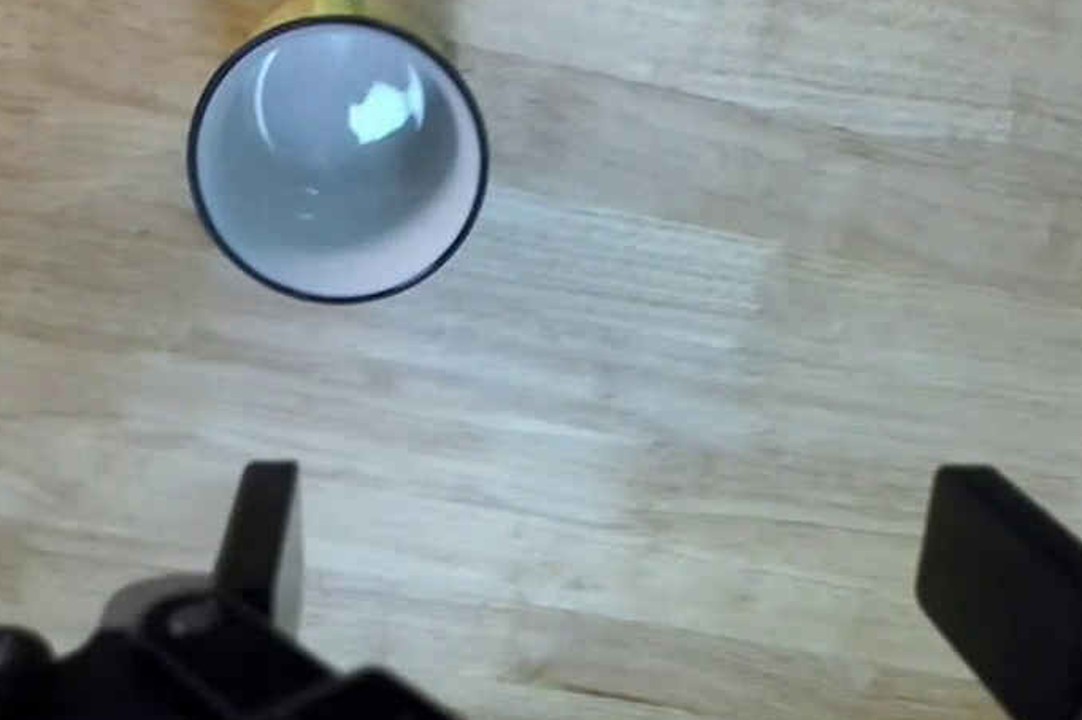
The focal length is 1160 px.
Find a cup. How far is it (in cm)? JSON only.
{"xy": [335, 156], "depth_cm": 45.1}
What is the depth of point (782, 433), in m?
0.521
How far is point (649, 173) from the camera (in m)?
0.464
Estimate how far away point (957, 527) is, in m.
0.151
